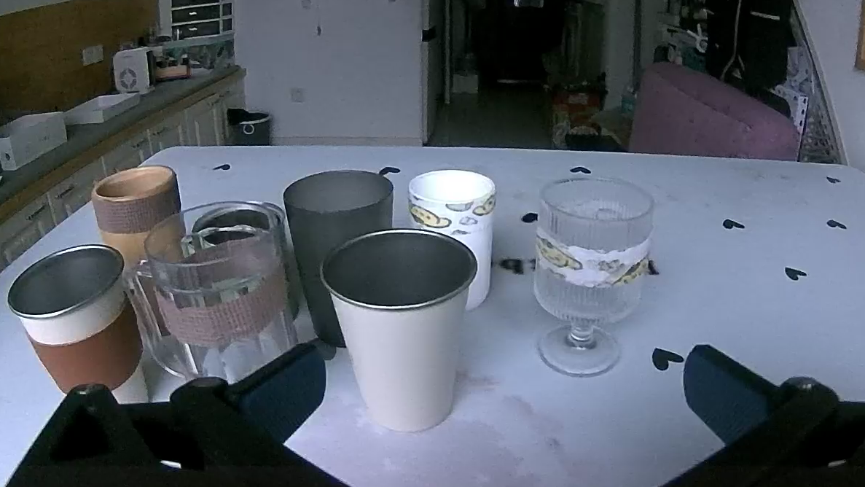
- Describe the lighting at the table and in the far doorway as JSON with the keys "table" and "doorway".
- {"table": "fairly bright", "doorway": "dark"}
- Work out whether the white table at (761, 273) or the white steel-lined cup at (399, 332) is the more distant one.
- The white table.
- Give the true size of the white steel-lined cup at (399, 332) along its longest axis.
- About 0.113m.
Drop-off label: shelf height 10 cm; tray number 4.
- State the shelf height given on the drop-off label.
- The shelf height on the label is 10 cm.
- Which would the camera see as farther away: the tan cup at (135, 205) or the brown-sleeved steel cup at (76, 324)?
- The tan cup.
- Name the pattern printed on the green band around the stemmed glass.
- The band is white, with yellowish cartoon-like shapes.
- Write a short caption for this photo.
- Assorted cups and glasses stand on a white table between dark gripper fingers.
